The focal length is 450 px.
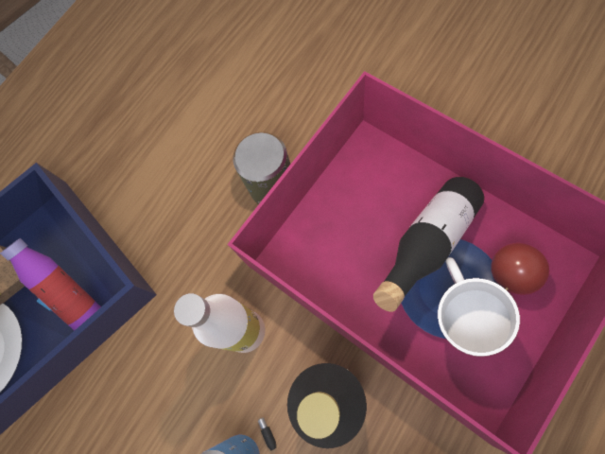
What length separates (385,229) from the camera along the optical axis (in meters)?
0.666

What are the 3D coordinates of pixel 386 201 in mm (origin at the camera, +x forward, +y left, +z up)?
(679, -126, 38)

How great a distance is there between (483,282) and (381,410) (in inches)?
8.76

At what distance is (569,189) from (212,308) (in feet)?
1.447

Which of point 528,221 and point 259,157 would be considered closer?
point 259,157

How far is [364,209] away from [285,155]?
15.5cm

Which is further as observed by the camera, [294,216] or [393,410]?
[294,216]

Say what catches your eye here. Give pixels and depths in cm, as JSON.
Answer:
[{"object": "can", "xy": [260, 163], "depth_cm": 60.1}, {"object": "bottle", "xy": [220, 322], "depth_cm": 47.4}, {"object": "mug", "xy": [477, 315], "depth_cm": 56.6}]

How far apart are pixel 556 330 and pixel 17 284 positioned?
2.498 feet

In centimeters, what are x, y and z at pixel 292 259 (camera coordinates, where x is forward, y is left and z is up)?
(66.6, 1.5, -4.8)

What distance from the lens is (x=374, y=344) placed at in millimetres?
617

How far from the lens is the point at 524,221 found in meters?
0.648

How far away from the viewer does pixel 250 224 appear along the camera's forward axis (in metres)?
0.577

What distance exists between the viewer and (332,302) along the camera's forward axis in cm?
64.1

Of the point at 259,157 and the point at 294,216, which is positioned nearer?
the point at 259,157

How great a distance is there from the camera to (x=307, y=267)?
0.660 meters

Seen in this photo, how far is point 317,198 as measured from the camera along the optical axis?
2.271ft

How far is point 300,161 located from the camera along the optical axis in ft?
1.951
